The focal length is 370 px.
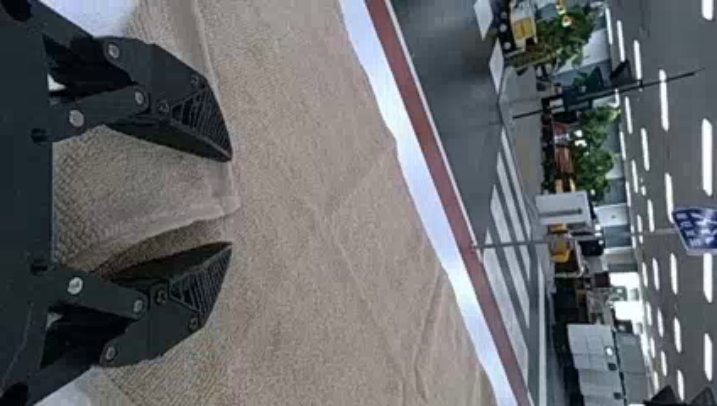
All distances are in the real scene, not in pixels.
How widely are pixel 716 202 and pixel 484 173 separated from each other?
3850mm

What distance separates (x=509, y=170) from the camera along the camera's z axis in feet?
19.640

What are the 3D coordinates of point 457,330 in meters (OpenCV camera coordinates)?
(0.138, 0.181, 0.512)

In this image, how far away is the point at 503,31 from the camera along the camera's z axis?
7.771m

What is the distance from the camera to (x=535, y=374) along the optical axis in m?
5.291

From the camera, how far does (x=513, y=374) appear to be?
416.3cm

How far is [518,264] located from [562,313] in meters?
3.365

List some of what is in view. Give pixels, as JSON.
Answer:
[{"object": "towel", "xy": [322, 170]}]

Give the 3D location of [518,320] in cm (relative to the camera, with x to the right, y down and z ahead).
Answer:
(213.5, 159.5, 487.5)

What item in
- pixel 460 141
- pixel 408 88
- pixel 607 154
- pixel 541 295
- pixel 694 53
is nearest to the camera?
pixel 408 88

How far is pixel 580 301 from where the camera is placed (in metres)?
8.014

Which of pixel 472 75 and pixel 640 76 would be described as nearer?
pixel 472 75

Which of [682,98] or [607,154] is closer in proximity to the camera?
[682,98]

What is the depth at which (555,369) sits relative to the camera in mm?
7050

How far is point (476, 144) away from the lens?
14.433 ft

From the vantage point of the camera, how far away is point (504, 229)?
16.285 feet

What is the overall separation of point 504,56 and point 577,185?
4.278m

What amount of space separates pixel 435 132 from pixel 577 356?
623.2 centimetres
